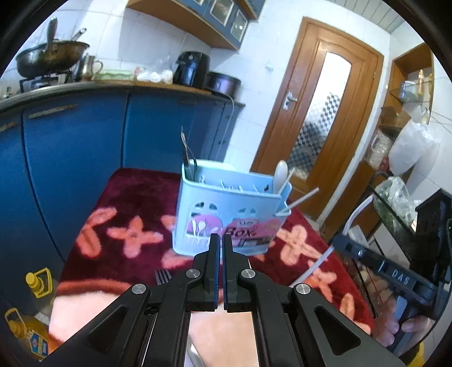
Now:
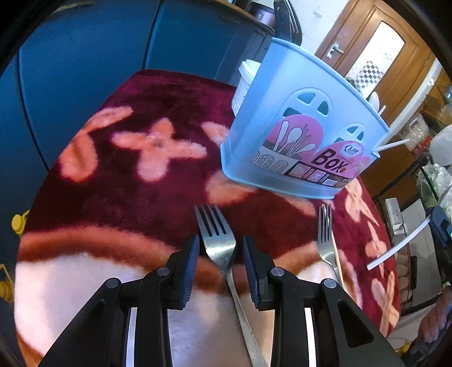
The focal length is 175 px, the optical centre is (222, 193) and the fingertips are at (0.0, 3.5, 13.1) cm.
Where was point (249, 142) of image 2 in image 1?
[180, 232]
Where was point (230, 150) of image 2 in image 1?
[174, 236]
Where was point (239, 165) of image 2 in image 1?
[180, 244]
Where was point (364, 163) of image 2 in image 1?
[274, 223]
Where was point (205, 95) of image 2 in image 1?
[164, 191]
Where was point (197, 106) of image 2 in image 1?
[157, 204]
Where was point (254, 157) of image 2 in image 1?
[186, 240]
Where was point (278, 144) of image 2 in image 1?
[195, 231]
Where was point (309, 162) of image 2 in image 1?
[221, 236]
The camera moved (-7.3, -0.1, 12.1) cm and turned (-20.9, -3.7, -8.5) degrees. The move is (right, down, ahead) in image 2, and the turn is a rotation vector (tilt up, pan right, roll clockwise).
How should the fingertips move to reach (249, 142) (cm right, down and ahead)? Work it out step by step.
Match in image 1: (180, 232)
Lens distortion: too large to triangulate
Estimated depth ≈ 14.7 cm
Right of the camera ≈ 2.3 cm
Down from the camera ≈ -4.5 cm
From the fingertips = (right, down, depth) − fingertips = (2.3, -4.5, 14.7) − (0.0, 3.5, 13.1) = (2.3, -8.0, 1.6) cm
Would closing now pinch that exact spot? no
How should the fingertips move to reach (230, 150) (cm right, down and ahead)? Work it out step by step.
Match in image 1: (174, 236)
Lens distortion: too large to triangulate
Estimated depth ≈ 17.7 cm
Right of the camera ≈ 0.8 cm
Down from the camera ≈ -4.5 cm
From the fingertips = (right, down, depth) − fingertips = (0.8, -4.5, 17.7) − (0.0, 3.5, 13.1) = (0.8, -8.0, 4.6) cm
Would closing now pinch that exact spot? no
